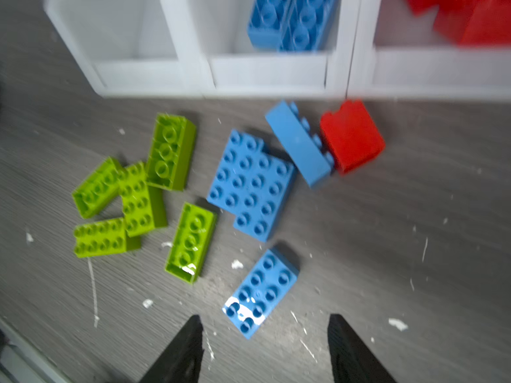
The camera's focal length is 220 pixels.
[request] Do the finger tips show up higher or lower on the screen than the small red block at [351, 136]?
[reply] lower
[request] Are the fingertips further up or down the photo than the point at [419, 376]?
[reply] up
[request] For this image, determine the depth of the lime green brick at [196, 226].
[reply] 20.9cm
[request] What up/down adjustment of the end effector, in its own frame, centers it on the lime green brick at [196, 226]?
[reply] 2.9cm down
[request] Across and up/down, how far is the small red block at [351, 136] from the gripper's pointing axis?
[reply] 6.2cm to the right and 5.4cm up
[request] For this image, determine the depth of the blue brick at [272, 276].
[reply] 17.6cm
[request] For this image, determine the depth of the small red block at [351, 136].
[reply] 15.7cm
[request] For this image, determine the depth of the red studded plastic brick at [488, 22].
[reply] 12.1cm
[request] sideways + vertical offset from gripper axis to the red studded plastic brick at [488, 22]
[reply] 12.3cm to the right and 11.4cm up
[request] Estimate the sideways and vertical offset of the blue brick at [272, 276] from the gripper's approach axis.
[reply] 0.6cm to the right and 4.3cm down
